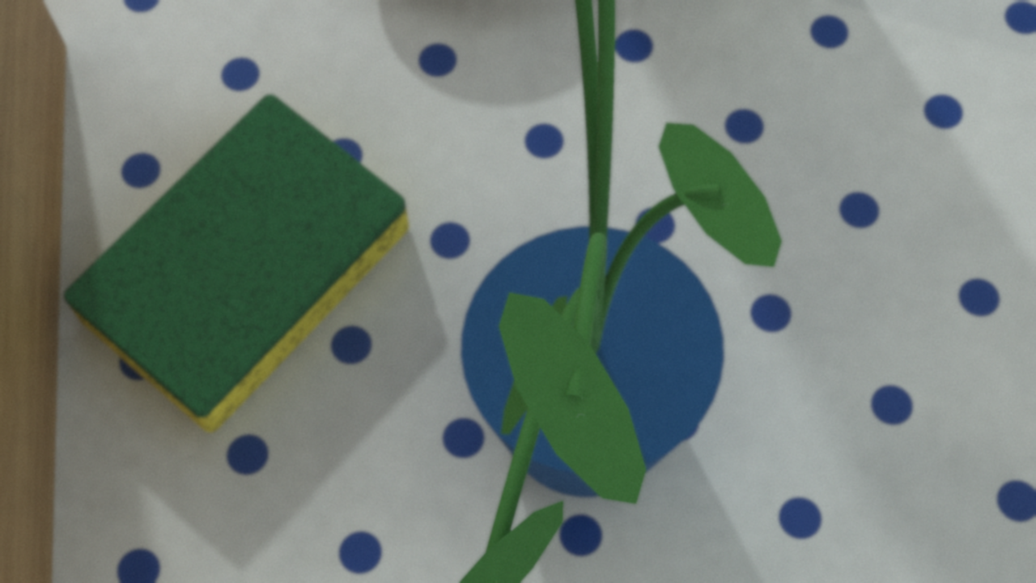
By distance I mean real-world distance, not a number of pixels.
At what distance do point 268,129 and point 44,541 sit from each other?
0.556 feet

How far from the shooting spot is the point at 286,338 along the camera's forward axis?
0.61m

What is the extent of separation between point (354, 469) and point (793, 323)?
171 mm

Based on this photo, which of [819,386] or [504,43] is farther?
[504,43]

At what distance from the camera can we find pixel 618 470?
0.35m

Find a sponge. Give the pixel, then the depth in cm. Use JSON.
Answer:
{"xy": [239, 261], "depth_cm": 61.2}

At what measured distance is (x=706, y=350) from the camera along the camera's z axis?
21.38 inches

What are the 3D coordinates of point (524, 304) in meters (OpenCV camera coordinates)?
(0.001, 0.003, 0.345)

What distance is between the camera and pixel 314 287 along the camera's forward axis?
0.61 metres

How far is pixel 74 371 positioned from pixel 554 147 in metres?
0.20

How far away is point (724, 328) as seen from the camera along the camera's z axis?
0.63 meters

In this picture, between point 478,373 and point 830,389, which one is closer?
point 478,373

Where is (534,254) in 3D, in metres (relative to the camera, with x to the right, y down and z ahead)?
(0.005, -0.012, 0.556)

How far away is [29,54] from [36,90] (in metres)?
0.01

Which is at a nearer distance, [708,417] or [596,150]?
[596,150]

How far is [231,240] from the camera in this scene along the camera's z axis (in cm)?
61.5

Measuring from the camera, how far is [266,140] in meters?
0.63

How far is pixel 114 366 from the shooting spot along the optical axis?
0.62 metres
